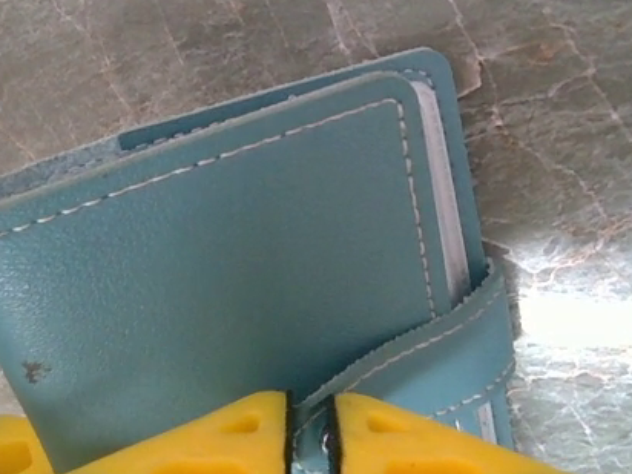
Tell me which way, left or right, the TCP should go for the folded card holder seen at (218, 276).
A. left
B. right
A. left
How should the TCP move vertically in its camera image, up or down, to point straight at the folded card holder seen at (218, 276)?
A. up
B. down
A. up
